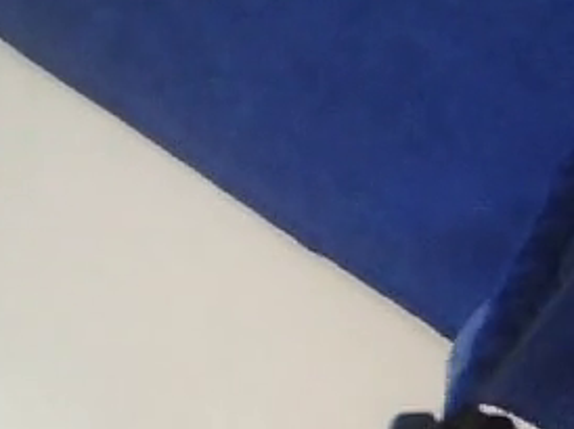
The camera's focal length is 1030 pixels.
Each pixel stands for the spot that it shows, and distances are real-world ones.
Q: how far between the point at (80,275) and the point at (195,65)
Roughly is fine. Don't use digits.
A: nine centimetres
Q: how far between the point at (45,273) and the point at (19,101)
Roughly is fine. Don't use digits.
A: seven centimetres
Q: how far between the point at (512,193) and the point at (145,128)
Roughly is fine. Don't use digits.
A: fourteen centimetres
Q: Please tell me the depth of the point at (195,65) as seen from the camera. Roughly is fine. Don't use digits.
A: thirty-eight centimetres
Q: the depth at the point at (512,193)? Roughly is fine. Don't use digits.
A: thirty-five centimetres
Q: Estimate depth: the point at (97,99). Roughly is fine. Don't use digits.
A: thirty-nine centimetres
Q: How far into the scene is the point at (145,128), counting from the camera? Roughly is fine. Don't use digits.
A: thirty-nine centimetres
